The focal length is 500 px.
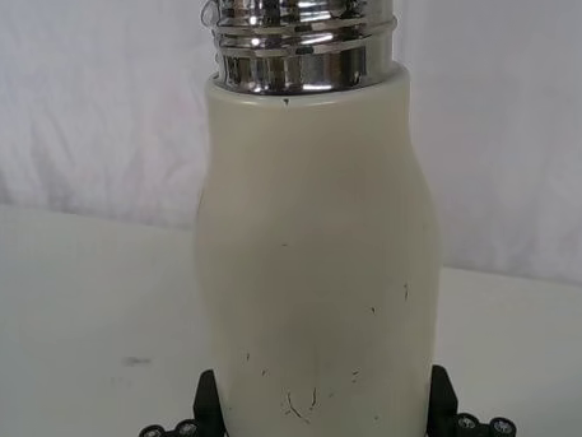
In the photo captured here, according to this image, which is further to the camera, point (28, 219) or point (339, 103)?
point (28, 219)

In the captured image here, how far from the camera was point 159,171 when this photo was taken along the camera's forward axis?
555mm

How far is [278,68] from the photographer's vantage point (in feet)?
0.35

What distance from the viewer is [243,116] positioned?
0.11m

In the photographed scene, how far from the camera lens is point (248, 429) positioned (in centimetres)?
14.7

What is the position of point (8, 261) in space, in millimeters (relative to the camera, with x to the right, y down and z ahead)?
(-262, 40, 469)

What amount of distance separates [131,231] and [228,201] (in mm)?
409

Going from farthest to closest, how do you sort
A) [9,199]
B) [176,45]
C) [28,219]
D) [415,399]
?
[9,199]
[28,219]
[176,45]
[415,399]

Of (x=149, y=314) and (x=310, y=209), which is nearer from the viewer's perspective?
(x=310, y=209)

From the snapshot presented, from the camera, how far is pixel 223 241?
0.408ft

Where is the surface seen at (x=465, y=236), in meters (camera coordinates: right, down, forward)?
(0.158, 0.016, 0.449)

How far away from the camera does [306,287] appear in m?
0.12

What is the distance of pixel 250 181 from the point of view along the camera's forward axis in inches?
4.50

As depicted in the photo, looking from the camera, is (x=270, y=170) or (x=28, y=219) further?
(x=28, y=219)

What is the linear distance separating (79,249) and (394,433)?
40.8cm

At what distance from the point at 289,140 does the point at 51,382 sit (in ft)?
0.96

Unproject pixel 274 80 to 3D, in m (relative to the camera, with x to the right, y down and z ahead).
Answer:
(-0.004, -0.030, 0.108)

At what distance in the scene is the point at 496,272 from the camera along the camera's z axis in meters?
0.45

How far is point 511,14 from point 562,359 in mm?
241

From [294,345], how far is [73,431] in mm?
222

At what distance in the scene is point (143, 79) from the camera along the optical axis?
507mm

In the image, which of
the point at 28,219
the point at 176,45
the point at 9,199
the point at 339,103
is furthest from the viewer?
the point at 9,199

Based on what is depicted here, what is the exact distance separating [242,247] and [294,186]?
21 millimetres
